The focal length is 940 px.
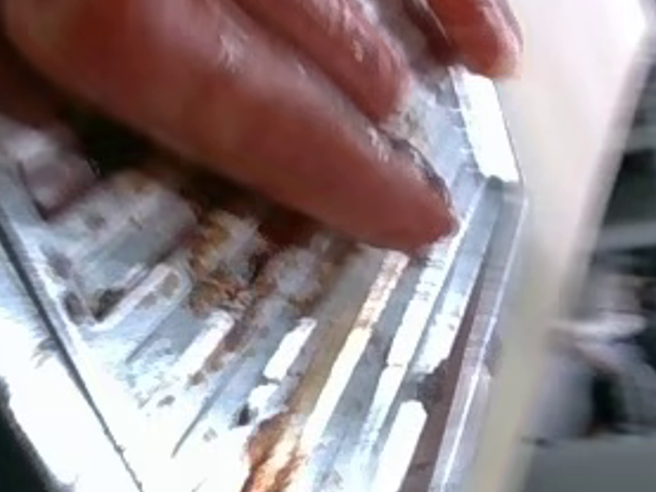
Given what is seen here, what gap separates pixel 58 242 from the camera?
0.312ft

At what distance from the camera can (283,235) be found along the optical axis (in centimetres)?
13.5

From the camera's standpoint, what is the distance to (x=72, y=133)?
0.328 ft

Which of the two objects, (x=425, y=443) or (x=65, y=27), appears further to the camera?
(x=425, y=443)

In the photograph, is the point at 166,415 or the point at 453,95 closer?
the point at 166,415

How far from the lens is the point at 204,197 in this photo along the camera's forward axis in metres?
0.120

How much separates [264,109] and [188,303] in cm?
2.5

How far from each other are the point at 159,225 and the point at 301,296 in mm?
31

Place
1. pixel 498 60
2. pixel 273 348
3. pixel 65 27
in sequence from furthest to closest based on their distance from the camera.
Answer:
pixel 498 60 > pixel 273 348 > pixel 65 27

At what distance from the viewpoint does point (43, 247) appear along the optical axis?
9.3 cm

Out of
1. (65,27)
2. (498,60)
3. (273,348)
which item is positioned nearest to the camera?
(65,27)

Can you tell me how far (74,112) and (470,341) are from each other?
10.3cm

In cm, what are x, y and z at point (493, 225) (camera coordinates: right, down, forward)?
(3.8, -0.4, 21.6)

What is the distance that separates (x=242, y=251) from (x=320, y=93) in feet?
0.076

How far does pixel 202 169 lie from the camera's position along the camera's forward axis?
12.1 centimetres

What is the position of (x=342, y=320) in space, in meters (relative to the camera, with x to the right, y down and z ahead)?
(0.002, 0.012, 0.143)

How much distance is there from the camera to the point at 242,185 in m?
0.127

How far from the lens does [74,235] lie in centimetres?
9.8

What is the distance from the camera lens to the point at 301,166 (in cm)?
11.9

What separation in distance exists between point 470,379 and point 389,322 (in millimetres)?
26

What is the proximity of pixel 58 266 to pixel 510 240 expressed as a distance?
144 mm

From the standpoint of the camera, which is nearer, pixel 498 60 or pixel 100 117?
pixel 100 117

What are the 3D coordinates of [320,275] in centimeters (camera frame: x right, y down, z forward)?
(-0.1, 0.5, 14.2)
